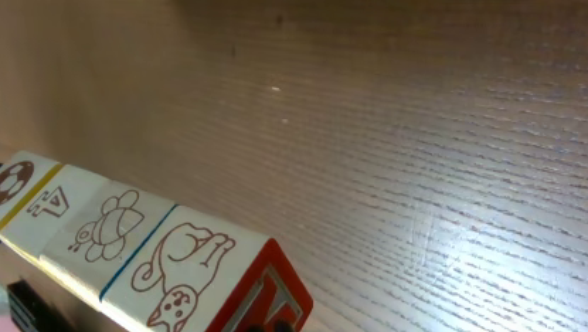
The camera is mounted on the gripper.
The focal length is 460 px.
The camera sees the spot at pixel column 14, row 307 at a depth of 23 in.
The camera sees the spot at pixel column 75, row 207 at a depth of 5 in.
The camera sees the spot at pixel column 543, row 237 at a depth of 7 in.
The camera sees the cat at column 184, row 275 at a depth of 4 in.
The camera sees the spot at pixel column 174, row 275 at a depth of 4 in.
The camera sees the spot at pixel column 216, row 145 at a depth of 11 in.
